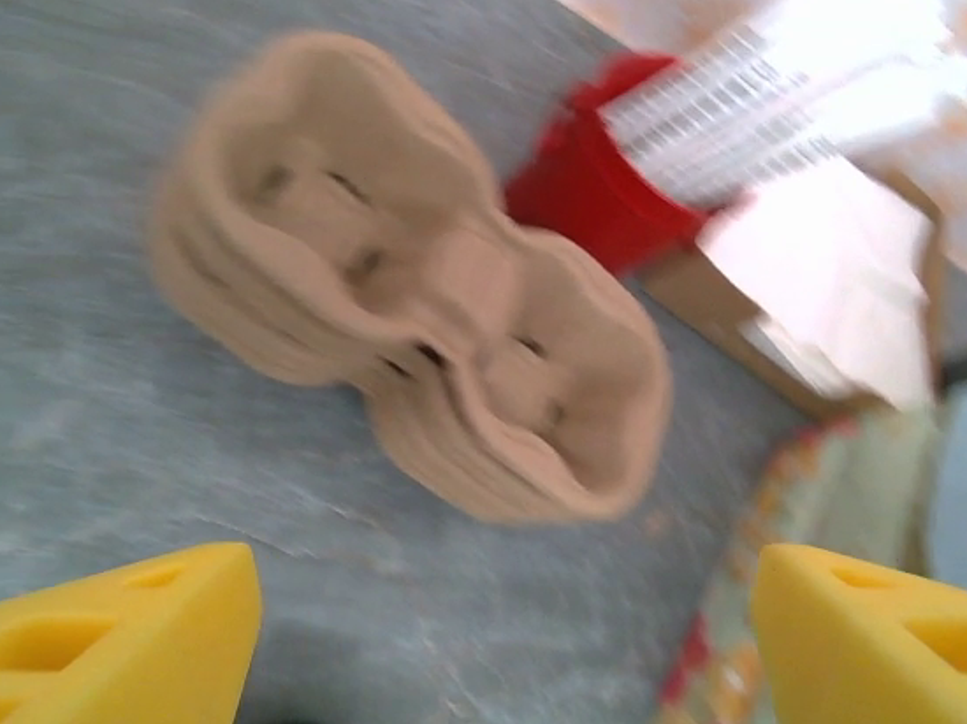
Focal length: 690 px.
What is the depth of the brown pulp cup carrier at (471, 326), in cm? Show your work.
Actual span ≈ 21.2 cm
Edges: (199, 119), (655, 466)
Span in the image = √((655 − 199)² + (466 − 119)²) = 573 px
Distance from the camera = focal length × actual span / span in the image = 690 × 21.2 / 573 = 25.5 cm
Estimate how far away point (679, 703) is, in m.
0.344
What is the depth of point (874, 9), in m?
0.313
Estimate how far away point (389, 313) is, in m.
0.241
